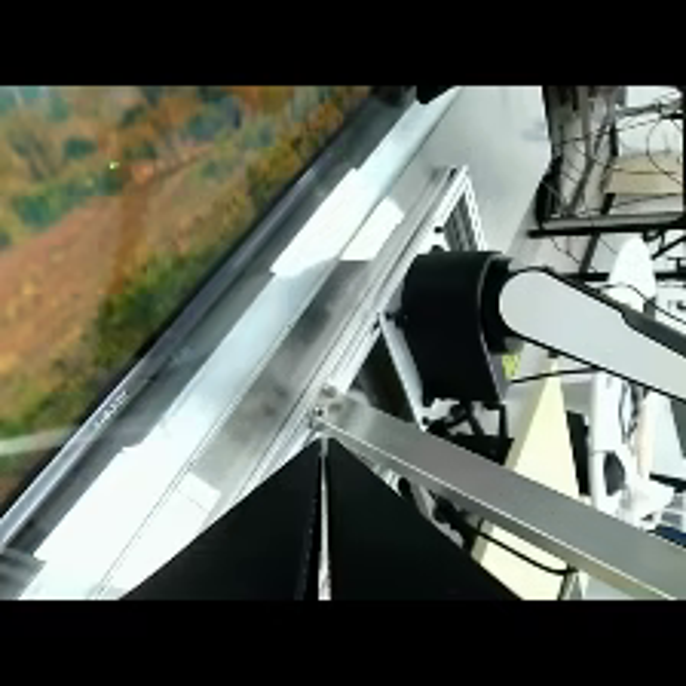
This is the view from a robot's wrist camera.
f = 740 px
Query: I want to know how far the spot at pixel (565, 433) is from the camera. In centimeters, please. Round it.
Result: Depth: 107 centimeters.
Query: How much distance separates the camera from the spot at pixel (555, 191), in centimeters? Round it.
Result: 350 centimeters, roughly.
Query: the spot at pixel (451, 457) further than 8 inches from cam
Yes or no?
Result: yes
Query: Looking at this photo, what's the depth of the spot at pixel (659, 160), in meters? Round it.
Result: Maybe 4.11 meters.
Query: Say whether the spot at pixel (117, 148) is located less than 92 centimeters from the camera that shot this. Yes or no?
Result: yes
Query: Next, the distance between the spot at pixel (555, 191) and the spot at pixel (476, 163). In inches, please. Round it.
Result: It comes to 114 inches.
